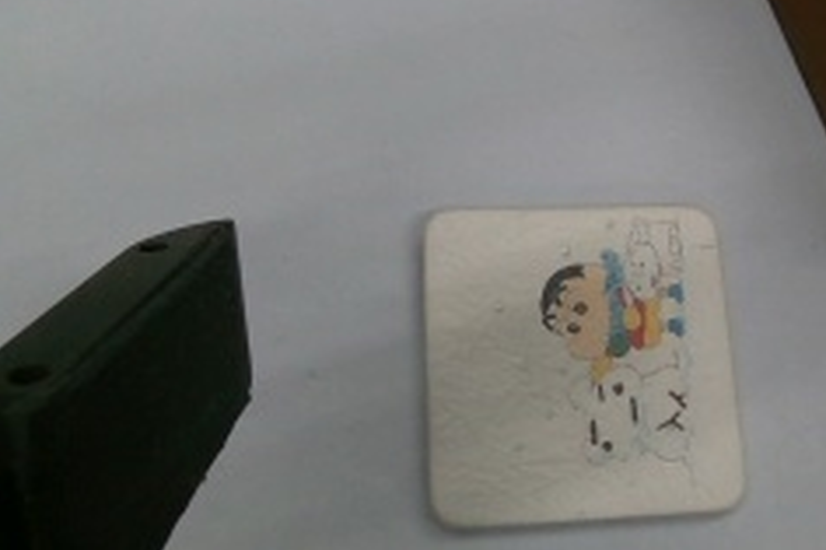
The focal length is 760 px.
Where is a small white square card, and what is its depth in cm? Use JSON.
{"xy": [579, 362], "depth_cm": 14.2}
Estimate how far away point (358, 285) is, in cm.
14.4
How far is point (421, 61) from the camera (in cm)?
15.6
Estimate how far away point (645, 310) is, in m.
0.144
